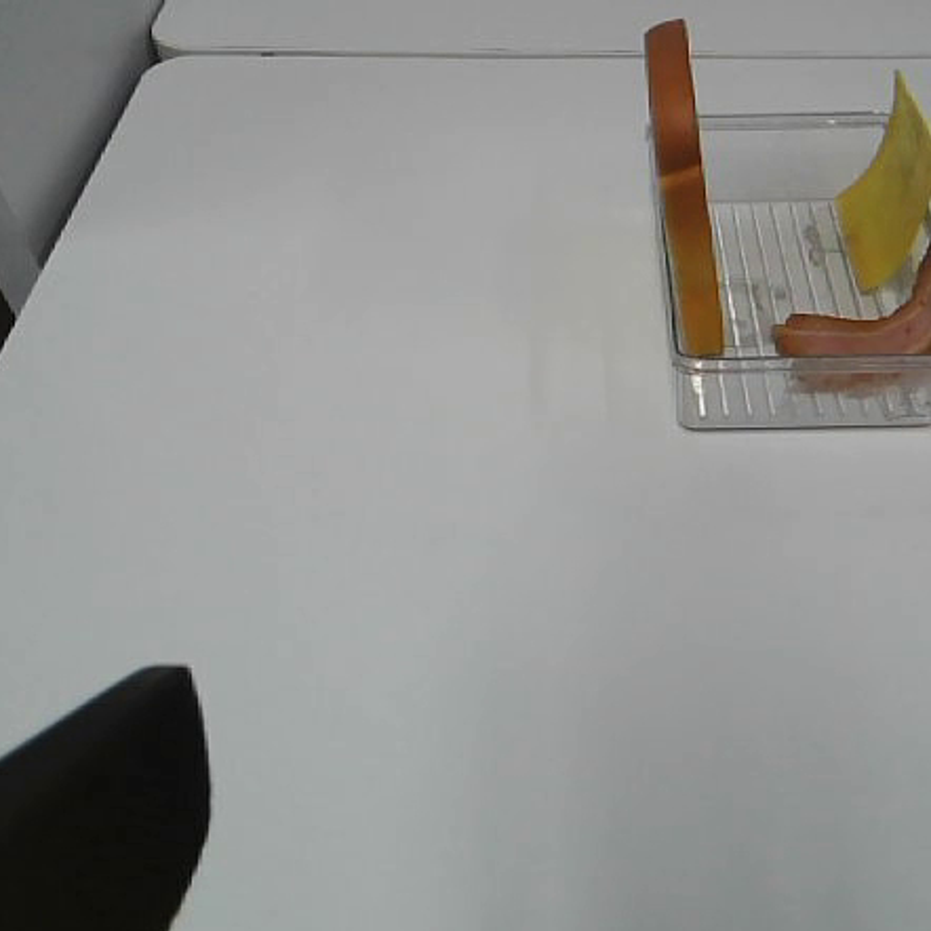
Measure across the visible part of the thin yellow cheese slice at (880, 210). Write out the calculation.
Actual size ~ 8.3 cm
Edges: (853, 271), (923, 118)
Size in pixels = sqrt((923 - 853)**2 + (271 - 118)**2) = 168 px
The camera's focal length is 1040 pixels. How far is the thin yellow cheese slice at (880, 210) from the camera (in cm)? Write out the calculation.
Depth = focal length * actual size / size in pixels = 1040 * 8.3 / 168 = 51.4 cm
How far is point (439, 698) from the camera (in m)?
0.39
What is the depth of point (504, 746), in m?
0.38
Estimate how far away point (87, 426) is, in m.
0.48
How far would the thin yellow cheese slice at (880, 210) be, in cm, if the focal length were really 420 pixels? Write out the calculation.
Depth = focal length * actual size / size in pixels = 420 * 8.3 / 168 = 20.8 cm
